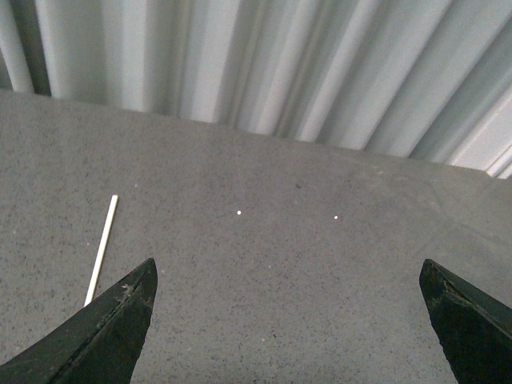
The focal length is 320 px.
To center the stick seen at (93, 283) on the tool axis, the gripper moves 0.180 meters to the left and 0.176 meters down.
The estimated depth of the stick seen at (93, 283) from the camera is 0.332 meters.
